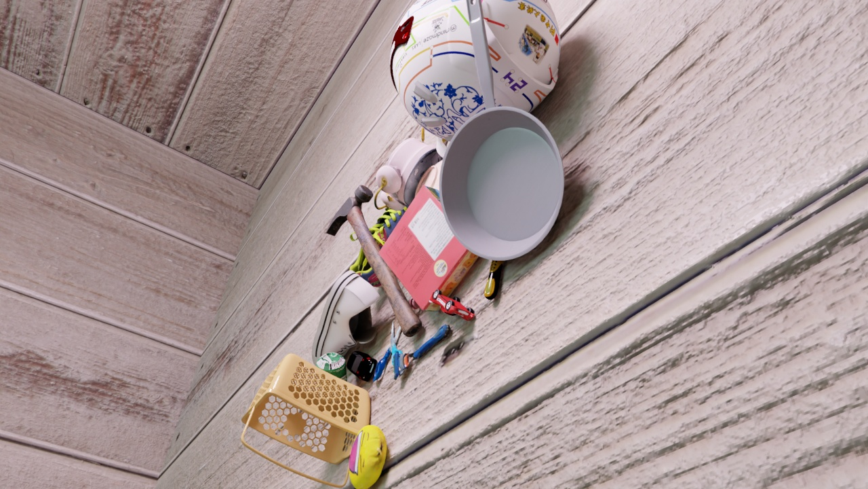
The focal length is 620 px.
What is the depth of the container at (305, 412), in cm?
100.6
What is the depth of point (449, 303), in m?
0.890
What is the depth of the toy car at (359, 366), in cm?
111.2
